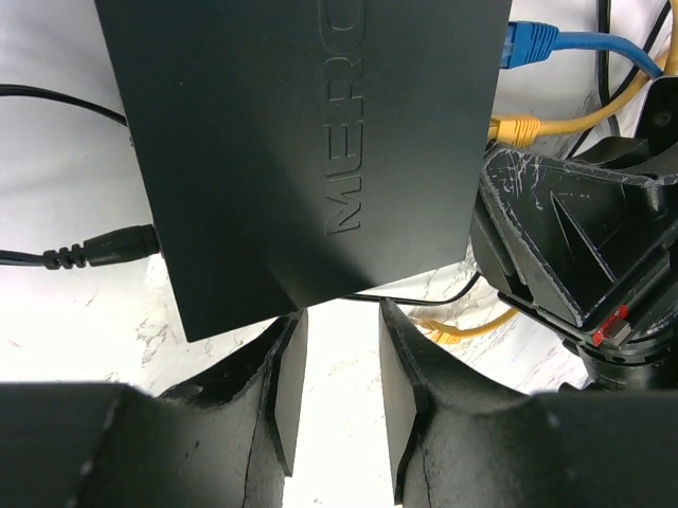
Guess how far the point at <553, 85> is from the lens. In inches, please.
Roughly 7.9 inches.

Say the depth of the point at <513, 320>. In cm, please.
Roughly 34.0 centimeters.

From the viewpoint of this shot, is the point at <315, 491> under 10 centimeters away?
No.

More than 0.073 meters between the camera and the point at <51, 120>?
Yes.

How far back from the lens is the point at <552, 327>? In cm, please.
Roughly 18.8 centimeters.

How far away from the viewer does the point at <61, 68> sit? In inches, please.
Roughly 3.9 inches.

